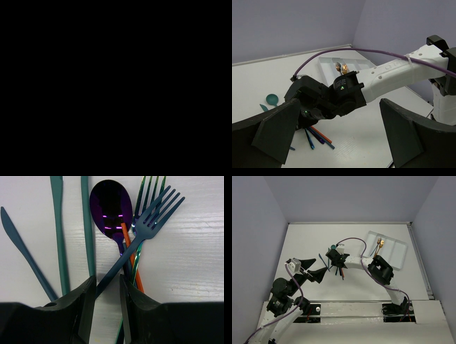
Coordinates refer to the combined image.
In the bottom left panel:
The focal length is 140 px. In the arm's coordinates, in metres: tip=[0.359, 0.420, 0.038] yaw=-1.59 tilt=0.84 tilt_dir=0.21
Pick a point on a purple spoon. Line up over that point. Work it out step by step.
Purple spoon: pixel (110, 209)
Going straight down, the gripper lands at: (107, 278)
Gap right in the image: about 0.009 m
Gap up in the image: about 0.068 m
Image right, in the arm's axes = (cos(yaw), sin(yaw)) = (cos(-1.59), sin(-1.59)) = (-0.019, -1.000)
Image up, in the arm's axes = (-sin(yaw), cos(yaw)) = (1.000, -0.019)
Move = gap right * image right + gap up * image up = 0.009 * (-0.019, -1.000) + 0.068 * (1.000, -0.019) = (0.068, -0.010) m
Target = tip + move = (0.359, 0.420) + (0.068, -0.010) = (0.427, 0.410) m
Distance to move = sqrt(0.068^2 + (-0.010)^2) = 0.069 m
Lined up to begin with (within 0.02 m)? 0.069 >= 0.02, so no
